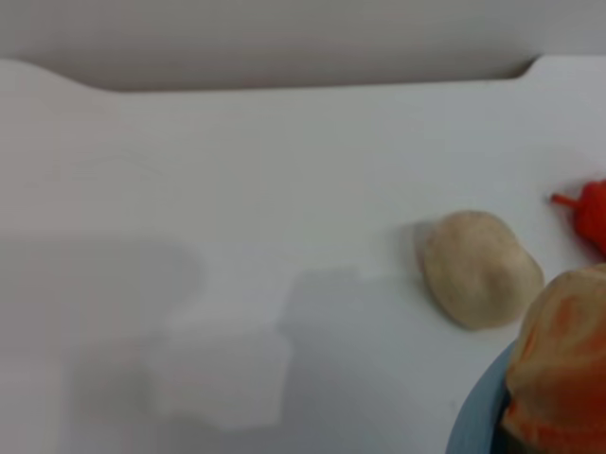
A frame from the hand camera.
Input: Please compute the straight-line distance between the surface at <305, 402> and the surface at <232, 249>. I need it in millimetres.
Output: Somewhere around 81 mm.
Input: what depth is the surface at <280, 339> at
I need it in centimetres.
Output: It's roughly 27.4 cm from the lens.
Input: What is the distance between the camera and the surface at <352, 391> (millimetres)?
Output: 275 mm or so.
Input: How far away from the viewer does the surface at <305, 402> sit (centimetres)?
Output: It's 26.3 cm away.
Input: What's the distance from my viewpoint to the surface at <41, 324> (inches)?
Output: Around 9.4 in.
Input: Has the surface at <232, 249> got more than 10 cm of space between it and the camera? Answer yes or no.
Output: Yes.
